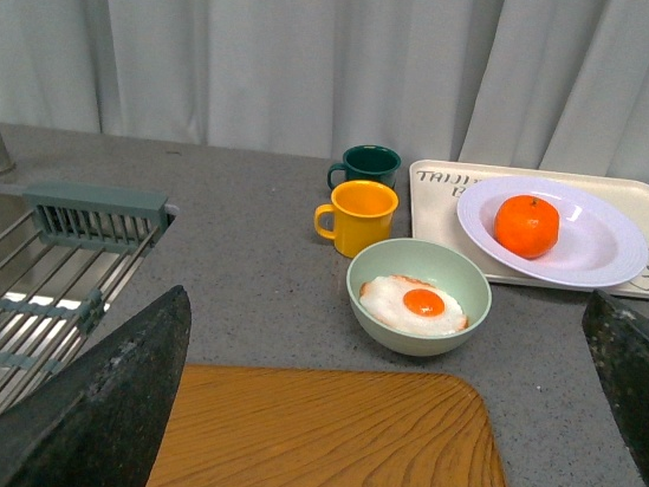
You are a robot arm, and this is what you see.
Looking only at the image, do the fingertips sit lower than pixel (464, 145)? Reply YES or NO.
YES.

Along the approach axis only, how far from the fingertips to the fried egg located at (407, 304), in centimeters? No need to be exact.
Approximately 27 cm.

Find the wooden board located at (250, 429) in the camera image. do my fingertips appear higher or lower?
The fingertips are higher in the camera image.

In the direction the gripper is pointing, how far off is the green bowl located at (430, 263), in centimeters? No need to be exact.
Something like 32 cm.

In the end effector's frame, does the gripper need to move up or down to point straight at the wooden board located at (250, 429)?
Move down.

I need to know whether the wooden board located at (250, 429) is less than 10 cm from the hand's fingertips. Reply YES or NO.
NO

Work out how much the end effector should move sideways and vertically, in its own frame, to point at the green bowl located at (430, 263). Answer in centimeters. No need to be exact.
It's 8 cm to the right and 22 cm down.

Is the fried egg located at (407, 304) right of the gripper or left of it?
Should be right.

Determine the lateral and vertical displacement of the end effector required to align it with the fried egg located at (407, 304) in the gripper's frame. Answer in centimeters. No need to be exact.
Aligning the claw with the fried egg located at (407, 304) in the end effector's frame takes 5 cm to the right and 23 cm down.

